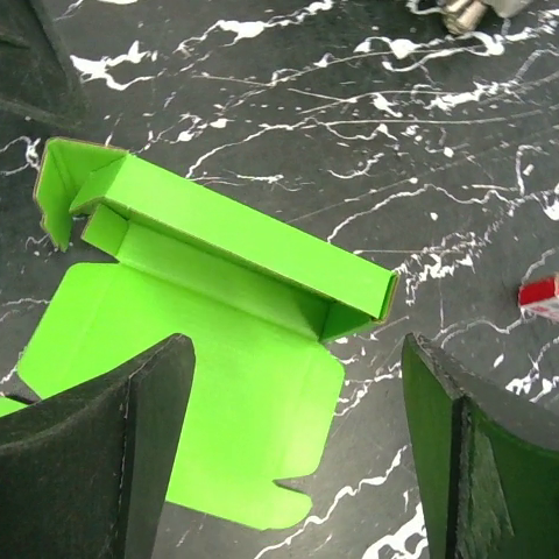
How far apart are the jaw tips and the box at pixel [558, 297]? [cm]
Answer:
21.6 cm
